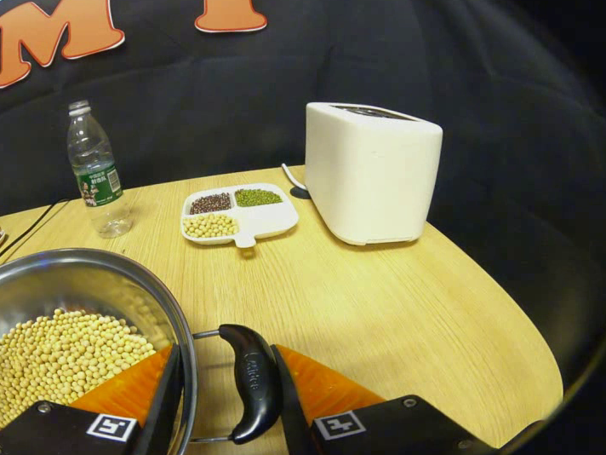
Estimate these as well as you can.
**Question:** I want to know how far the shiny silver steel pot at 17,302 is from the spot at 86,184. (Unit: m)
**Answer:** approximately 0.195 meters

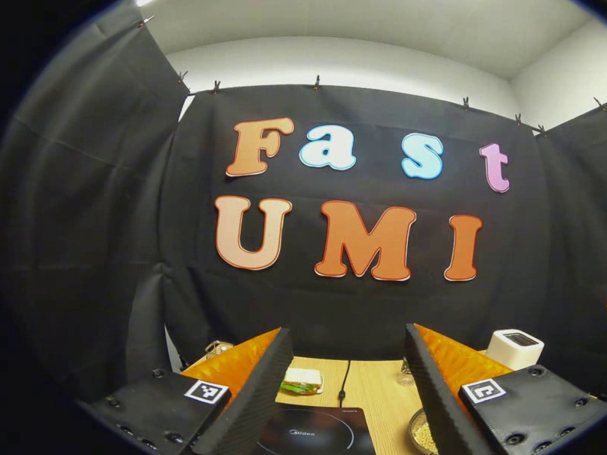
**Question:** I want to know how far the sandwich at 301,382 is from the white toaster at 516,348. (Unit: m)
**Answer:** approximately 0.676 meters

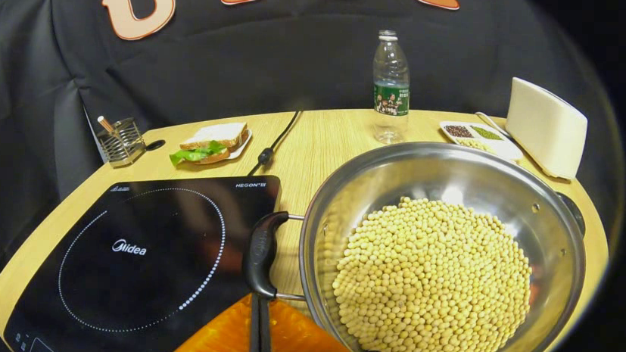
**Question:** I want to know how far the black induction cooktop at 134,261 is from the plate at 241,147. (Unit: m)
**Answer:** approximately 0.282 meters

